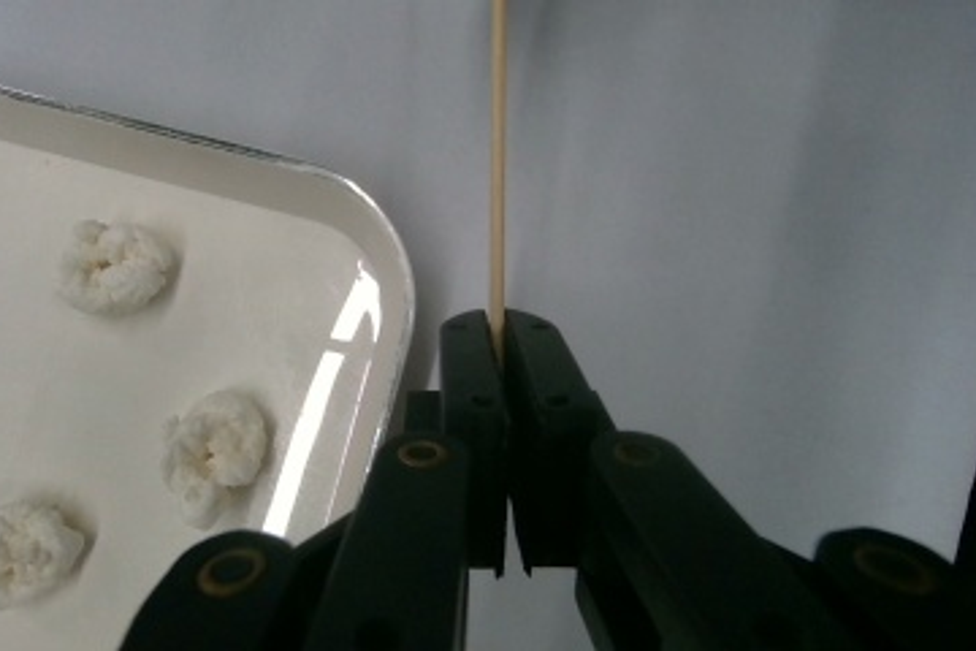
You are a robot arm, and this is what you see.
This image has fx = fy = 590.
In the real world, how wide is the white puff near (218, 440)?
0.9 in.
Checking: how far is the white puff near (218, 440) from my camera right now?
5.0 in.
